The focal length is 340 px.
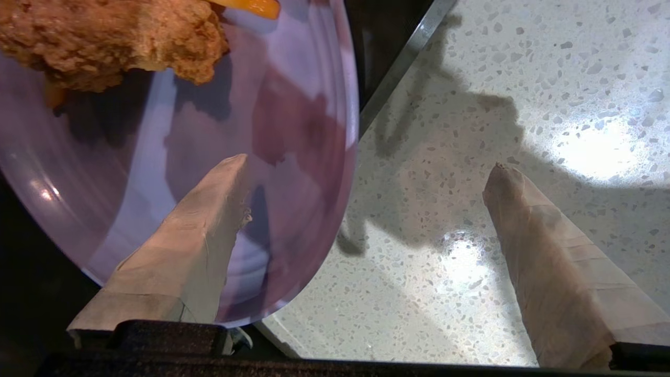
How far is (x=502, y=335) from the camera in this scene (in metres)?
0.193

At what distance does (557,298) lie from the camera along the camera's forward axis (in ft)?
0.270

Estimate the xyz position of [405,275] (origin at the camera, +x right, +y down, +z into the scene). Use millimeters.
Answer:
(42, 53, 204)

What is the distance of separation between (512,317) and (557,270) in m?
0.124

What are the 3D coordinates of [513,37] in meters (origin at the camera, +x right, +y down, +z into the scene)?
(0.078, -0.066, 0.147)

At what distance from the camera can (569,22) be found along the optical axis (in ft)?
0.452

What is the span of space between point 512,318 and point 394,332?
2.85 inches

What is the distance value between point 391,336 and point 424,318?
0.095 ft

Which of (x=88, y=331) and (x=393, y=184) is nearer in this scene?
(x=88, y=331)

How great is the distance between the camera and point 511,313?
0.187 metres

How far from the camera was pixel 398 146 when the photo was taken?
0.180 m

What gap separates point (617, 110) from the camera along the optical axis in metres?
0.141

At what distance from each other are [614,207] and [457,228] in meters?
0.070

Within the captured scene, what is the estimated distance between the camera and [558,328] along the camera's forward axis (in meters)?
0.081

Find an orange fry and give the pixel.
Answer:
[250,6]

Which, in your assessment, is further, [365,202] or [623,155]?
[365,202]

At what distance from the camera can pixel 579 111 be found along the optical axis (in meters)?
0.146

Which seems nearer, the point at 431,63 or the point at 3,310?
the point at 431,63
